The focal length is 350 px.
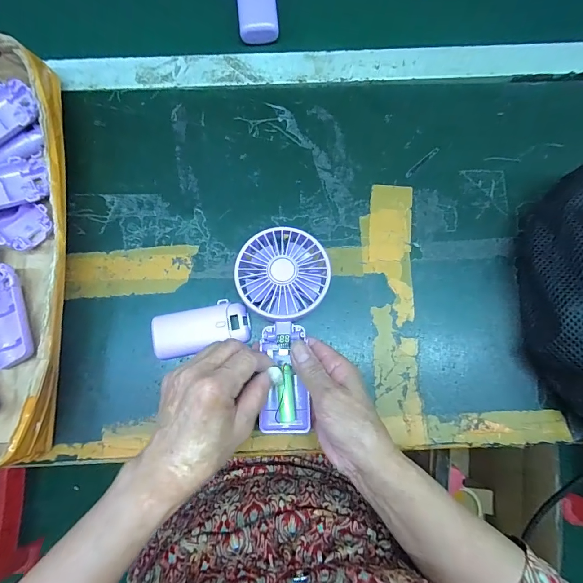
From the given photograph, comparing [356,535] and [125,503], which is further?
[356,535]

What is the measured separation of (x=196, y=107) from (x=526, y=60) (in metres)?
0.39

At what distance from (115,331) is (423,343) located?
0.31 m

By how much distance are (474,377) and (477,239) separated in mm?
145

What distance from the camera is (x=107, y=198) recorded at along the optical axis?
376mm

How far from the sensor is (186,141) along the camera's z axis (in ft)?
1.29

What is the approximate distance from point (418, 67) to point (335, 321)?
315mm

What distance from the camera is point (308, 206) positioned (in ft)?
1.24

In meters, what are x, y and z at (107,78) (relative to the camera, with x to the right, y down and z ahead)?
(-0.211, -0.245, 0.402)

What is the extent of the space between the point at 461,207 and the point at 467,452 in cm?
93.5

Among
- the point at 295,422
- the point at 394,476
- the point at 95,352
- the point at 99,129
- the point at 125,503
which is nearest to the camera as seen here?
the point at 125,503

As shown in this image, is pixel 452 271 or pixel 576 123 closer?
pixel 452 271

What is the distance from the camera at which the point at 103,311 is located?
1.159 ft

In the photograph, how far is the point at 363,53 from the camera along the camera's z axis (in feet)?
1.35

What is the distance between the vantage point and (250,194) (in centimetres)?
38.0

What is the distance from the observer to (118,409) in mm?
336

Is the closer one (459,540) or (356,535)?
(459,540)

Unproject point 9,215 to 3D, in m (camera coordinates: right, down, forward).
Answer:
(-0.286, -0.077, 0.356)

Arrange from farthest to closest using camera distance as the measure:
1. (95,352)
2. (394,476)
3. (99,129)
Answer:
(99,129) → (95,352) → (394,476)

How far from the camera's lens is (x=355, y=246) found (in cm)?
36.9

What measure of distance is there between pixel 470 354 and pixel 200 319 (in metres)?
0.27

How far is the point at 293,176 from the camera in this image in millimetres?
385

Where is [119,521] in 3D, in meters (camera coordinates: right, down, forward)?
(-0.114, 0.152, 0.231)
